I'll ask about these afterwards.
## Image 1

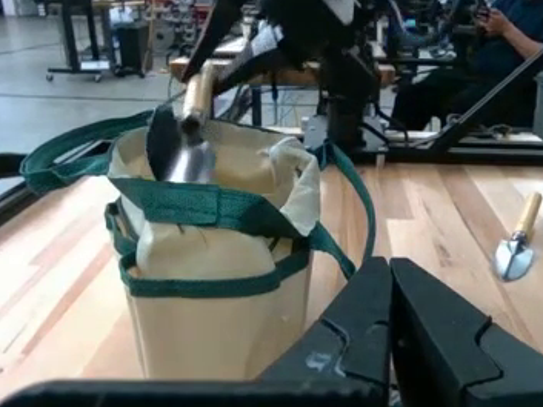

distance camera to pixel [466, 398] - 55 millimeters
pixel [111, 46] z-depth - 4103 millimeters
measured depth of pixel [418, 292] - 83 millimeters
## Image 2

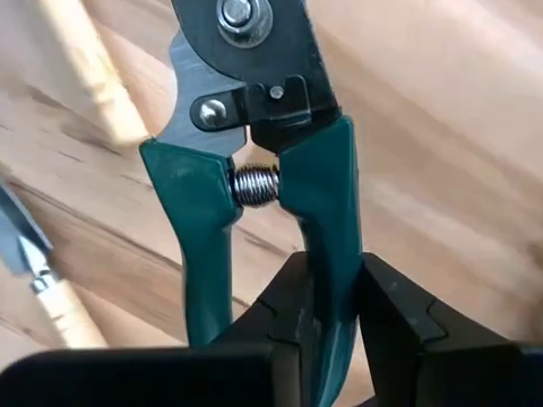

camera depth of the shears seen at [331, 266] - 93 millimeters
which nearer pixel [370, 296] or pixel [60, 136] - pixel [370, 296]
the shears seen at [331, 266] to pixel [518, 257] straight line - 154 millimeters
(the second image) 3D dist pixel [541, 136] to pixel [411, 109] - 66 millimeters
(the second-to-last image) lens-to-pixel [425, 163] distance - 744 millimeters
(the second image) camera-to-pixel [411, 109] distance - 174 millimeters
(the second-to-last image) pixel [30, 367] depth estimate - 376 millimeters
